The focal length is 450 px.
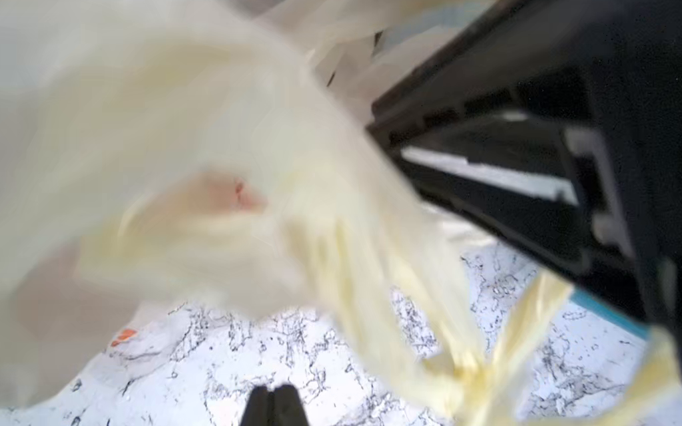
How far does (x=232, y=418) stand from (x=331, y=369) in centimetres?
6.0

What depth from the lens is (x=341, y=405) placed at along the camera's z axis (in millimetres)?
270

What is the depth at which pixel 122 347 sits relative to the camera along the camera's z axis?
0.729 ft

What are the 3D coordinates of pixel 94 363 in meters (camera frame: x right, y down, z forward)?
(-0.124, 0.070, 0.216)

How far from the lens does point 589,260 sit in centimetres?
10.2

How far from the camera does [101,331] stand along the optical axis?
20.8 cm

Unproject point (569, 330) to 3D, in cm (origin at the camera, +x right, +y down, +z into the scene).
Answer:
(14.5, 6.9, 33.5)

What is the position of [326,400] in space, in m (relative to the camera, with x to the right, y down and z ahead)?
(-0.011, 0.096, 0.266)

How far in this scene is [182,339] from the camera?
9.23 inches

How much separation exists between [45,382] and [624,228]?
0.751 feet

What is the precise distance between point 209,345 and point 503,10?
20.7cm

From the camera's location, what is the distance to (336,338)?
0.884ft

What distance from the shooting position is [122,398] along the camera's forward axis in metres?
0.22

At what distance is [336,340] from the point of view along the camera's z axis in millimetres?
269

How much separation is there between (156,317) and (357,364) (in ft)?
0.38

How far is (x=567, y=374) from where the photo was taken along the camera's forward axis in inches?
13.08
